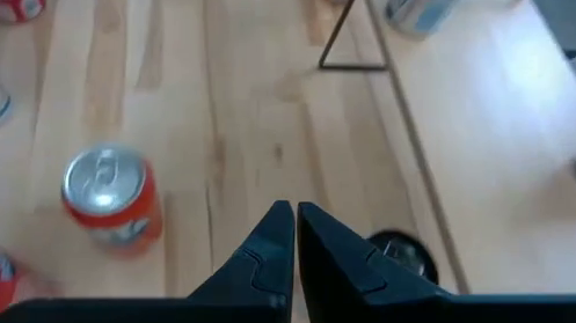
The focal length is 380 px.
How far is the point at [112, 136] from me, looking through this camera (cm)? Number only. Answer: 39.7
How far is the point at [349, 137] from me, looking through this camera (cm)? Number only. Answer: 46.8
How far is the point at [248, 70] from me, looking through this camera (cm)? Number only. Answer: 47.8
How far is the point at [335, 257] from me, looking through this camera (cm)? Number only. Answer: 7.2
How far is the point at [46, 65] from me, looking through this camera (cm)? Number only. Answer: 41.5
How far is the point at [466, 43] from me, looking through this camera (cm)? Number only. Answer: 36.6
